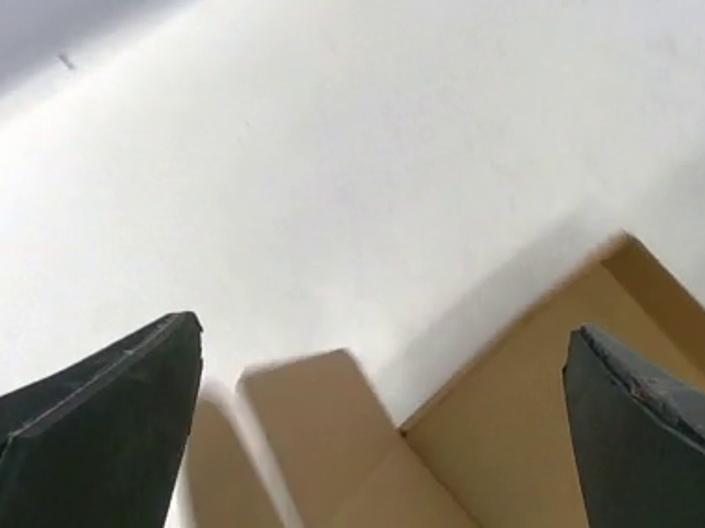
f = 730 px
**How far away from the viewer does the paper box at (519, 469) sit, in meters? Roughly is fine.**
0.48

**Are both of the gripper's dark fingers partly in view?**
Yes, one dark finger shows at the left edge and another at the right.

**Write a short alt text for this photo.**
Open cardboard box on a white surface, between dark gripper fingers

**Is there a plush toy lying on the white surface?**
No, there isn't.

